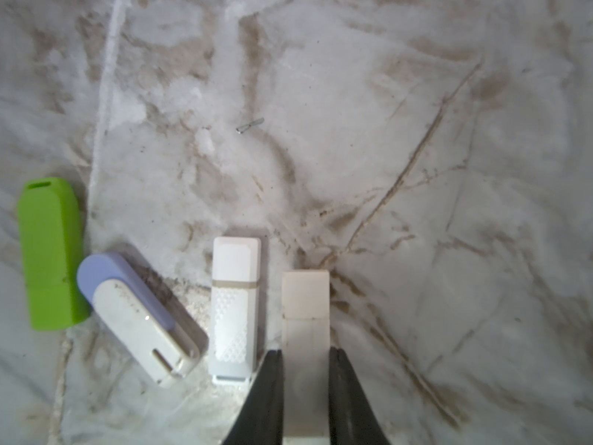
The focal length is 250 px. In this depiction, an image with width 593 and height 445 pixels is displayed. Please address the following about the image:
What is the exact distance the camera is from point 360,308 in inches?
3.98

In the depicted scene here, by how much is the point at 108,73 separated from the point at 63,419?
14.0cm

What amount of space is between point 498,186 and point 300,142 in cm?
8.2

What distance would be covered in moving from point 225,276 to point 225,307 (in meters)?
0.011

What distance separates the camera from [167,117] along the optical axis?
109 mm

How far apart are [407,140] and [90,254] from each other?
14.2 cm

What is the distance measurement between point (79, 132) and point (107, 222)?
0.039 meters

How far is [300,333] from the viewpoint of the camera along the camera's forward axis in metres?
0.090

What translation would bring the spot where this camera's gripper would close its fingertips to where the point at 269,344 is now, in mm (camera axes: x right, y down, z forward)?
(-16, -3, 9)

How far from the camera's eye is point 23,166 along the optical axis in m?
0.115

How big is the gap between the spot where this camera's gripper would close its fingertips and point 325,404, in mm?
13

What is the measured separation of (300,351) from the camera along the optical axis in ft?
0.292

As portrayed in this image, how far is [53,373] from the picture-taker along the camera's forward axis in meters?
0.113

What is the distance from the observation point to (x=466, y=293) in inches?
3.83

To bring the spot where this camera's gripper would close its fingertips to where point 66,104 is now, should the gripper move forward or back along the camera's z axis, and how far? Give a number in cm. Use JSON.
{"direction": "forward", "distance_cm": 1.8}

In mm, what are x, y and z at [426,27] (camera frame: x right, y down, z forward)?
(54, -75, 100)

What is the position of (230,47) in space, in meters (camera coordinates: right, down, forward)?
(-0.028, -0.069, 0.107)

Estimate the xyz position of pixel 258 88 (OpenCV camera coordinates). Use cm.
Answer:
(-1.6, -5.3, 10.6)

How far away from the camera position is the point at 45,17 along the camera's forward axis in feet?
0.377

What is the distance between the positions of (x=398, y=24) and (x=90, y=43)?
0.434ft

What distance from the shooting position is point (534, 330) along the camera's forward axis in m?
0.095

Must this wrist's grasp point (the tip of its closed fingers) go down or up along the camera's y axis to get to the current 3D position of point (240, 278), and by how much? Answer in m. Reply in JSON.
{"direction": "up", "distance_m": 0.030}
